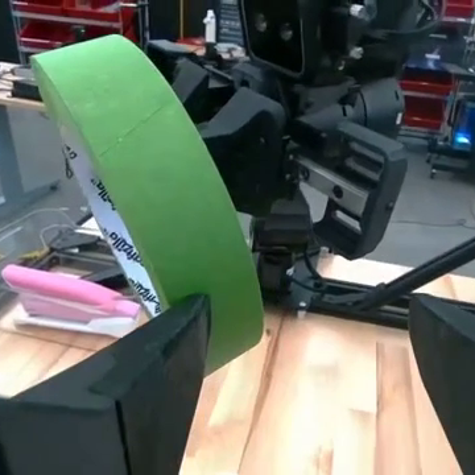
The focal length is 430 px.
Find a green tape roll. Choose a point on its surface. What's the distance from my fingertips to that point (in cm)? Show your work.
Where the fingertips would meet: pixel (313, 316), depth ≈ 11.0 cm
Green tape roll: pixel (155, 184), depth ≈ 10.0 cm
Ahead = object depth − fingertip depth = 10.0 − 11.0 = -1.0 cm
Right of the fingertips ≈ -3.8 cm
Down from the fingertips ≈ -3.3 cm
Total distance = √(ahead² + right² + down²) = √((-1.0)² + (-3.8)² + (-3.3)²) = 5.1 cm
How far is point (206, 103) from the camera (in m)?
0.227
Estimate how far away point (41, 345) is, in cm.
55.5
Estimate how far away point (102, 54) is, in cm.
11.1
